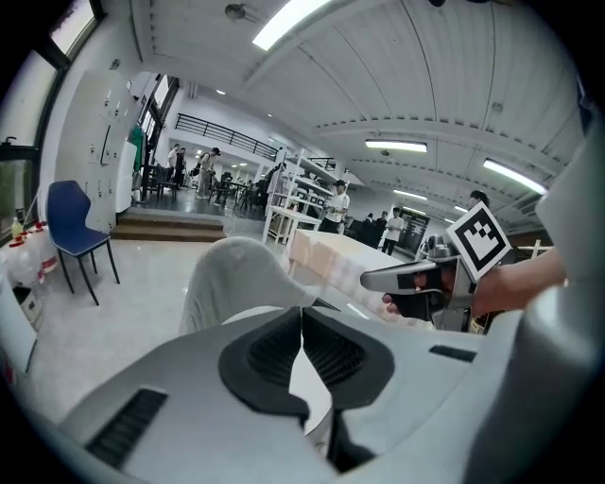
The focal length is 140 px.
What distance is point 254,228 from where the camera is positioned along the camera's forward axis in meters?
3.074

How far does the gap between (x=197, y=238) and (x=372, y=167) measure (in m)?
4.945

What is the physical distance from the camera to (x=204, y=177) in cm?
328.4

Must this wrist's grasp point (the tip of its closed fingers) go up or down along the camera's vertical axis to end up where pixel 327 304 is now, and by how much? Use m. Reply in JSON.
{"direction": "down", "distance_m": 0.190}

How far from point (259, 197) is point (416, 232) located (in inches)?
222.10

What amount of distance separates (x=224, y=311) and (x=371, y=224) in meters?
4.385

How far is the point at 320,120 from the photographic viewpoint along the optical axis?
8.434ft

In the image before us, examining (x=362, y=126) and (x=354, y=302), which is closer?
(x=354, y=302)

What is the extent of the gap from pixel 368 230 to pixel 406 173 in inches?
83.08

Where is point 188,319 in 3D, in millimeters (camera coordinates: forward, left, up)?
(243, 250, -179)

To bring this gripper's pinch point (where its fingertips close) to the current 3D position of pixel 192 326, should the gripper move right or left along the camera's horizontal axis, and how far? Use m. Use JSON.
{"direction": "left", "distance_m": 0.254}

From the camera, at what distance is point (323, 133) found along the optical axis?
2.813m

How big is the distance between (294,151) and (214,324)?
5226 millimetres

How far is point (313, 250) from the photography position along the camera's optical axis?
0.782 meters

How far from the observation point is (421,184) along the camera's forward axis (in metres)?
3.684

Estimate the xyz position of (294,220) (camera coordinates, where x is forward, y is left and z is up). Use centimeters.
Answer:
(201.7, 10.1, 27.1)

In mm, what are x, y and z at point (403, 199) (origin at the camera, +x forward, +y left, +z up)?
(4461, -3698, 1451)

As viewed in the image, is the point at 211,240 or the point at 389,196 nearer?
the point at 211,240

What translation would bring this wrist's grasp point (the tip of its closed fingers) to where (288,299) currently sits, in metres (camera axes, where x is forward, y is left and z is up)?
(0.428, 0.058, -0.182)

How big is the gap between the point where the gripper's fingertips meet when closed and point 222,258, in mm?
347

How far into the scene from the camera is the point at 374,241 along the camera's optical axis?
4019mm

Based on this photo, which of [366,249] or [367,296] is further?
[366,249]

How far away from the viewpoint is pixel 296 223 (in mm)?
2028

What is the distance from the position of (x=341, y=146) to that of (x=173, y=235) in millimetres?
4222

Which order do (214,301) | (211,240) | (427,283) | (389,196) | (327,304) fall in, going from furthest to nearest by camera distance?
1. (389,196)
2. (211,240)
3. (327,304)
4. (214,301)
5. (427,283)

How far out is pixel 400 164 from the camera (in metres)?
3.194

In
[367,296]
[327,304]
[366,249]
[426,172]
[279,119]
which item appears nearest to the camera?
[327,304]
